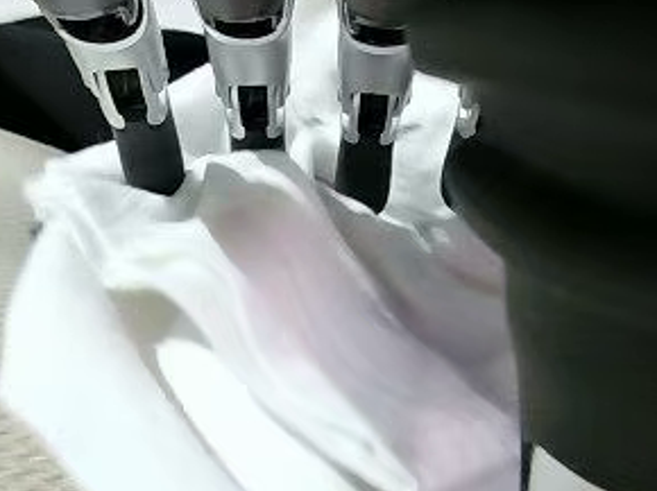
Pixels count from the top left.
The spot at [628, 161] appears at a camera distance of 53 millimeters.
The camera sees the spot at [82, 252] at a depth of 158 millimeters.
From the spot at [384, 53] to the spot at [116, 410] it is 85 millimeters.
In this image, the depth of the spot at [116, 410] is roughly 130 millimeters.
